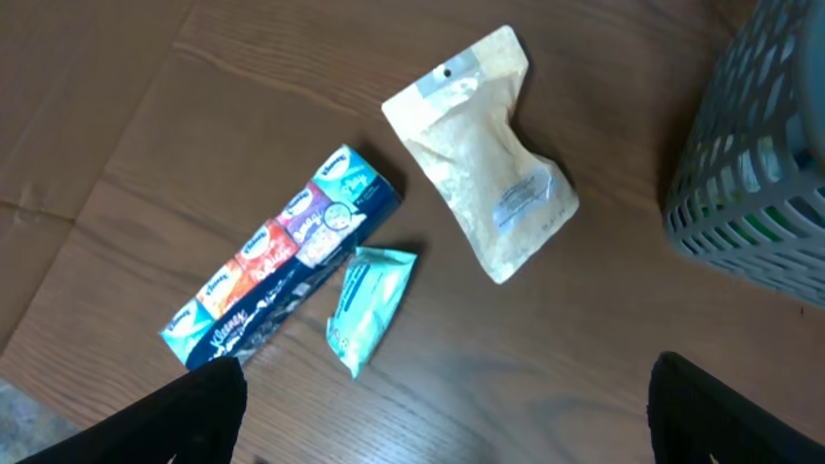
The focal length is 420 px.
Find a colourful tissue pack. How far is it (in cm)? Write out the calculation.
Location: (304, 240)
Opposite edges: (185, 363), (374, 170)
Apparent span = sqrt((374 - 185)**2 + (363 - 170)**2) = 270 px
True span ~ 26.2 cm
Distance = focal length * true span / apparent span = 420 * 26.2 / 270 = 40.8 cm
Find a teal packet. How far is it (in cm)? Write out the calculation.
Location: (379, 270)
Opposite edges: (342, 361), (387, 250)
Apparent span = sqrt((387 - 342)**2 + (361 - 250)**2) = 120 px
True span ~ 11.4 cm
Distance = focal length * true span / apparent span = 420 * 11.4 / 120 = 39.9 cm
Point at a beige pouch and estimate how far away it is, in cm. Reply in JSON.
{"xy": [503, 186], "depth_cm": 39.7}
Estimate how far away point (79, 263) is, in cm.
50.8
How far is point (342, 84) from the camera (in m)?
0.500
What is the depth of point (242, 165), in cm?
49.8
